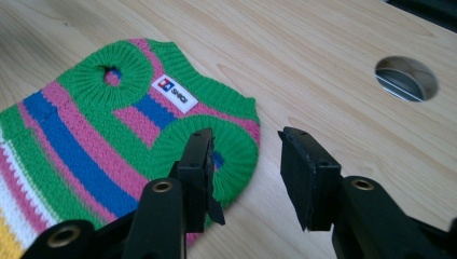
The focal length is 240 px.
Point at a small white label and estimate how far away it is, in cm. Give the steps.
Pixel: (165, 84)
Endpoints: (168, 100), (180, 86)
Size in pixels = √((180 - 168)² + (100 - 86)²) = 18 px
Physical size ≈ 1.4 cm
Distance = focal length · physical size / size in pixels = 240 · 1.4 / 18 = 18.7 cm
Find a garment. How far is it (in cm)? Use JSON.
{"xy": [96, 133], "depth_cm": 16.3}
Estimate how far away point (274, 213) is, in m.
0.144
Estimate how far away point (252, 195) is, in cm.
14.9
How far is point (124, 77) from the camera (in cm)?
18.6
